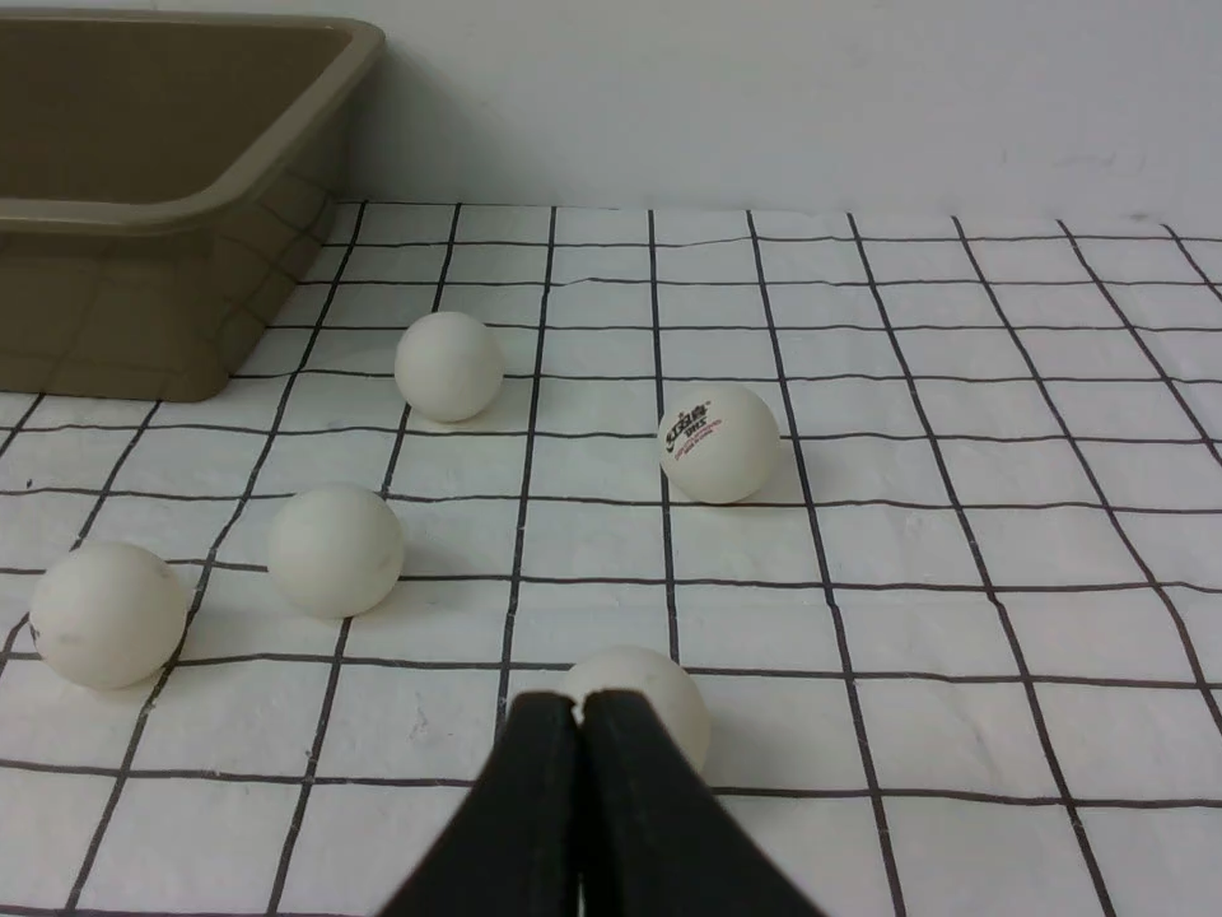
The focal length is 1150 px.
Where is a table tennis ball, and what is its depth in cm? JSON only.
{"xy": [112, 596], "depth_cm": 29.3}
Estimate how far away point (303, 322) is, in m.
0.445
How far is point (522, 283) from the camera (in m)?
0.471
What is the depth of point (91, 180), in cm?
55.2
